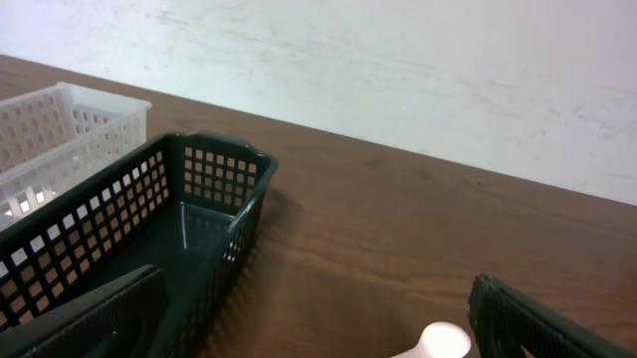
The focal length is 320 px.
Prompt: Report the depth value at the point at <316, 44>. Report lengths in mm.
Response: 538 mm

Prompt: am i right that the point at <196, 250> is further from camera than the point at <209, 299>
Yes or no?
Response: yes

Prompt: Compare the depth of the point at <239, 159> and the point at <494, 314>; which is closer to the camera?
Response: the point at <494, 314>

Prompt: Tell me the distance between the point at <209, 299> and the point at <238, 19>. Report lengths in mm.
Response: 475 mm

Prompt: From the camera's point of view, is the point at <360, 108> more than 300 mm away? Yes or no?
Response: yes

